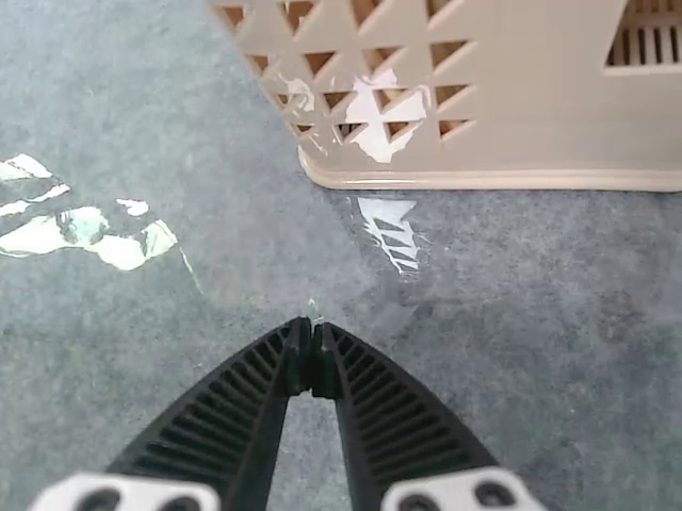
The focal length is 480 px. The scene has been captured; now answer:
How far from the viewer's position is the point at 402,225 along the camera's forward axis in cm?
17.6

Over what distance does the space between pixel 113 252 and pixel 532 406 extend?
17.1cm

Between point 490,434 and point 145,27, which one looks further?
point 145,27

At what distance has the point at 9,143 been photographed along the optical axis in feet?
0.790

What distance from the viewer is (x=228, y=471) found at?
0.080 metres

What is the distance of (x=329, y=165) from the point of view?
177mm

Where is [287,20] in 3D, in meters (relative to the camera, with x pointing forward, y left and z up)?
(0.111, 0.015, 0.054)

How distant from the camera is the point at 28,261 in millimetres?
212

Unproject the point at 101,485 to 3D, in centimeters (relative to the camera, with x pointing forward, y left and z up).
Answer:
(7.1, 3.7, -3.4)

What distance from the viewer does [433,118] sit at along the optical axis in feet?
0.459

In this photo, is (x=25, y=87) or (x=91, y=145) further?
(x=25, y=87)

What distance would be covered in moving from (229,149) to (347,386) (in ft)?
0.450

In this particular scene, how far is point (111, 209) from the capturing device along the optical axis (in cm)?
21.1

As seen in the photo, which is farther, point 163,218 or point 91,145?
point 91,145

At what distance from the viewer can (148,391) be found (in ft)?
0.583

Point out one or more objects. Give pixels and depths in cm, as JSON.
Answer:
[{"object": "basket", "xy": [501, 96], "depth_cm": 12.7}]

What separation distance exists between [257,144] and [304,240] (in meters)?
0.051

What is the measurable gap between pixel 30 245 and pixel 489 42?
8.21 inches
